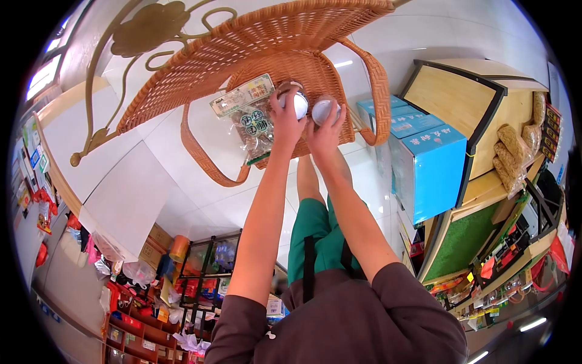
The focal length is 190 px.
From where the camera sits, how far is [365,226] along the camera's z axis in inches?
13.87

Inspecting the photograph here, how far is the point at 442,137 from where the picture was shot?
1.505ft

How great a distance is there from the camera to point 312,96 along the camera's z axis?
1.889 feet

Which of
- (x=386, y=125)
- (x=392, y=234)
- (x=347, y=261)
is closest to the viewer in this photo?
(x=386, y=125)

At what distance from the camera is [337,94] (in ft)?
1.805

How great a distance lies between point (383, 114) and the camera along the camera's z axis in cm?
39.9

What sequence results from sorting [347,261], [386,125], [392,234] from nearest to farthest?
[386,125] → [347,261] → [392,234]

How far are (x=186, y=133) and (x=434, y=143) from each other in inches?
28.41

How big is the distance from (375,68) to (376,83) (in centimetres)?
3.5

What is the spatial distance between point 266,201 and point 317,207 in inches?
16.58

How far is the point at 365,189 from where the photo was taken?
5.384 ft

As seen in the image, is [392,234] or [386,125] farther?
[392,234]

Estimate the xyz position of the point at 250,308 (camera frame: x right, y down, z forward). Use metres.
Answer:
(-0.067, 0.170, 0.225)

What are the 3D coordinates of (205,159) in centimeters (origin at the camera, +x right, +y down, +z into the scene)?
(-25.9, -8.8, 47.5)

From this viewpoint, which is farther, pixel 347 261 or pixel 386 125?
pixel 347 261

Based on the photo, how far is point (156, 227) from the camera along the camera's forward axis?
1709 millimetres

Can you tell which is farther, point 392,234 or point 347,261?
point 392,234

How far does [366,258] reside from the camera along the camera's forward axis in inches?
12.52

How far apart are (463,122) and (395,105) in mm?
398

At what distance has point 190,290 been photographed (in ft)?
4.576

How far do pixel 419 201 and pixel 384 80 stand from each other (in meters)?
0.465

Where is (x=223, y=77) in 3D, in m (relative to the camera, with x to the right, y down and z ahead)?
(-0.191, -0.295, 0.391)

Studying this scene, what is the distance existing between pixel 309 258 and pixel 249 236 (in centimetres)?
31.9
